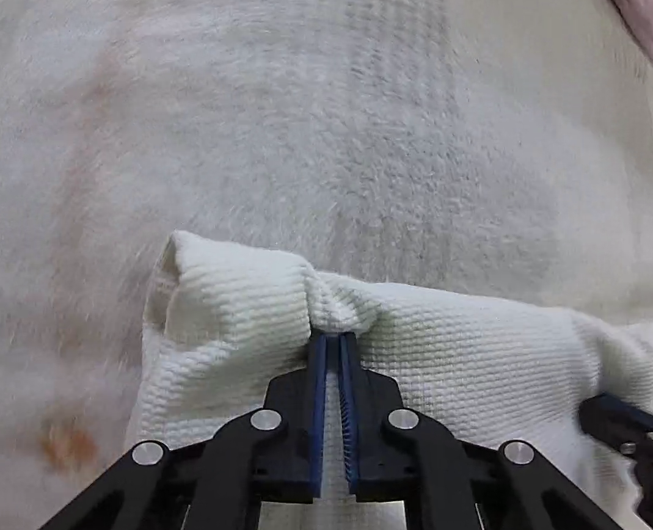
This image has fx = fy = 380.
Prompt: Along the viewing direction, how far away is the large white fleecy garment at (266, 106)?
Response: About 0.114 m

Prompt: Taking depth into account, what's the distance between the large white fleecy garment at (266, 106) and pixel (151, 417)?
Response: About 0.104 m

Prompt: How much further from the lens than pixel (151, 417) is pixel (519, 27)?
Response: About 0.051 m

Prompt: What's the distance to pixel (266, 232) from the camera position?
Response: About 0.116 m

